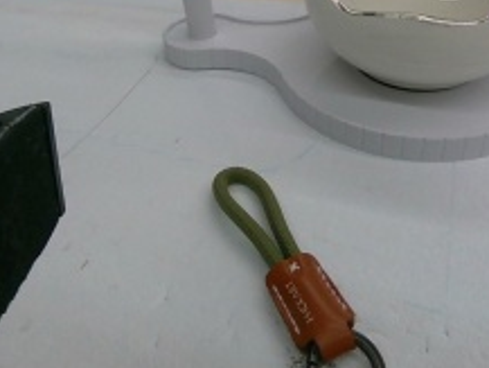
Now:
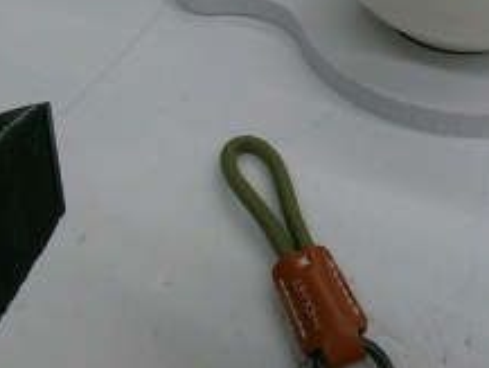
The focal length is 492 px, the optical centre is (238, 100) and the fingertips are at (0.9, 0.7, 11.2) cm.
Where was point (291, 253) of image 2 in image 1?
[282, 262]
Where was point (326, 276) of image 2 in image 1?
[314, 279]
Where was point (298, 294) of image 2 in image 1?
[290, 295]
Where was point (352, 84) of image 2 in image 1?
[329, 119]
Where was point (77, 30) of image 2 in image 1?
[74, 86]
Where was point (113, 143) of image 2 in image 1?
[111, 180]
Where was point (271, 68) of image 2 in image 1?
[255, 112]
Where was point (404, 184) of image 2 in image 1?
[380, 202]
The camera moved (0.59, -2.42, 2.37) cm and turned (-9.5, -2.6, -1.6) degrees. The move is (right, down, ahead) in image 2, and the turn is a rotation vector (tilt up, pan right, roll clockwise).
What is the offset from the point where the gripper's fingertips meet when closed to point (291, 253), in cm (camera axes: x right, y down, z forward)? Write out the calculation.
In image 1: (282, 262)
Lens distortion: small
Corrected for the turn = (282, 262) rotated by (9.5, 2.6, 1.6) degrees = (299, 177)
Parallax in y = 177 - 253 = -76 px
Pixels from centre = 177 - 100 = 77 px
Depth = (focal length * move down - pixels from centre * move ahead) / parallax = (492 * (-2.42) - 77 * 2.37) / (-76) = (-1190.64 - 182.49) / (-76) = -1373.13 / (-76) = 18.1 cm
Right of the camera = (x - centre x) * depth / focal length = (291 - 238) * 18.1 / 492 = 1.9 cm
Down from the camera = (y - centre y) * depth / focal length = (253 - 100) * 18.1 / 492 = 5.6 cm
From the fingertips = (right, down, depth) - fingertips = (1.9, 5.6, 18.1) - (0.9, 0.7, 11.2) = (1.0, 4.9, 6.9) cm
If I closed now, would that point be between the fingertips? no
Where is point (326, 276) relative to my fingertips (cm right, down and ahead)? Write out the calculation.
In image 1: (314, 279)
Lens distortion: small
Corrected for the turn = (314, 279) rotated by (9.5, 2.6, 1.6) degrees = (329, 194)
Parallax in y = 194 - 276 = -82 px
Pixels from centre = 194 - 100 = 94 px
Depth = (focal length * move down - pixels from centre * move ahead) / parallax = (492 * (-2.42) - 94 * 2.37) / (-82) = (-1190.64 - 222.78) / (-82) = -1413.42 / (-82) = 17.2 cm
Right of the camera = (x - centre x) * depth / focal length = (326 - 238) * 17.2 / 492 = 3.1 cm
Down from the camera = (y - centre y) * depth / focal length = (276 - 100) * 17.2 / 492 = 6.2 cm
From the fingertips = (right, down, depth) - fingertips = (3.1, 6.2, 17.2) - (0.9, 0.7, 11.2) = (2.2, 5.5, 6.0) cm
If I closed now, would that point be between the fingertips? no
